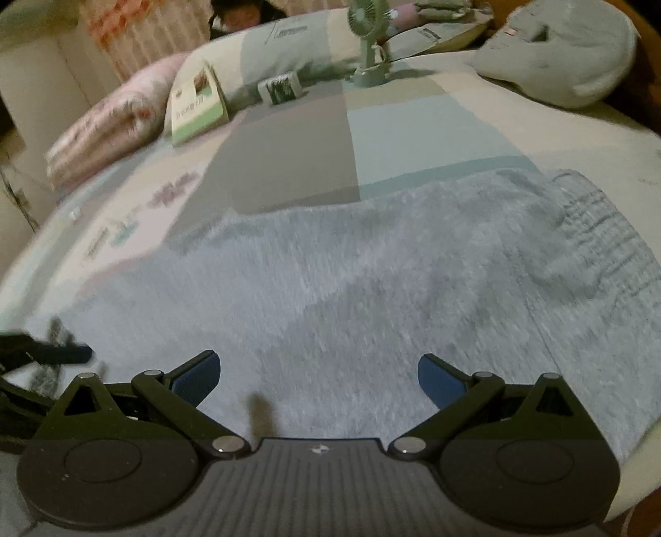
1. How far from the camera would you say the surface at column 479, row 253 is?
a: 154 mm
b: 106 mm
a
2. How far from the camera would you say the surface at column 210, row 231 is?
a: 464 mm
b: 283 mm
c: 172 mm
b
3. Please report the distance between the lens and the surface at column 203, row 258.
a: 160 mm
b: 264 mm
b
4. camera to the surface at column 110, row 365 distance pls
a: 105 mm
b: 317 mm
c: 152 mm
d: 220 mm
d
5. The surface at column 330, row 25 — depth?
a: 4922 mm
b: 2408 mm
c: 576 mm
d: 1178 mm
c
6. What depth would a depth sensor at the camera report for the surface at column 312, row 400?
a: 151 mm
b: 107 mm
a
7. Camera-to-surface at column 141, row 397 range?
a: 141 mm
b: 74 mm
b
